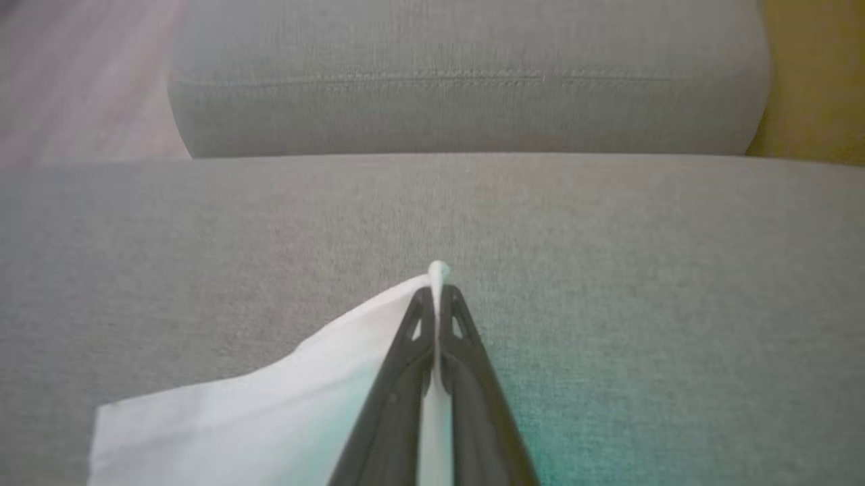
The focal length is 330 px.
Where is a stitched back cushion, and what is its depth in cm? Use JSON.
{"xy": [466, 81], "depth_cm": 24.8}
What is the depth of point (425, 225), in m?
0.157
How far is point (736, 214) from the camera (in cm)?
15.3
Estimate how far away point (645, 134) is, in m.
0.259
